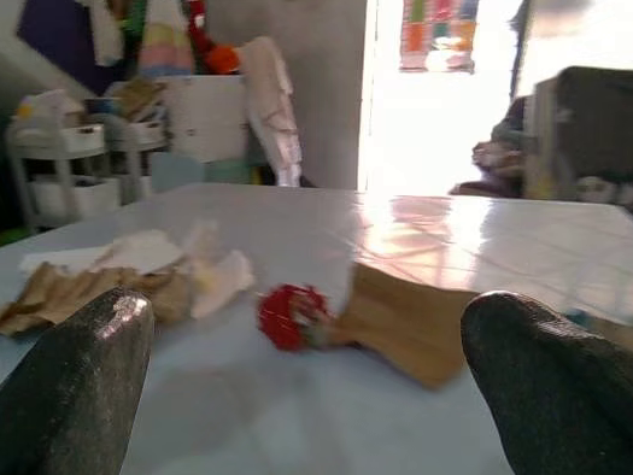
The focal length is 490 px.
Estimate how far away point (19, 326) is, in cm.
34.8
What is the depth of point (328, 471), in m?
0.24
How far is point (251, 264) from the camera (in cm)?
52.3
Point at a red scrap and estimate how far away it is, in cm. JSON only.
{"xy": [291, 315], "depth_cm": 32.8}
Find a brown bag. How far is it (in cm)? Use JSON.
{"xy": [411, 324], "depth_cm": 35.1}
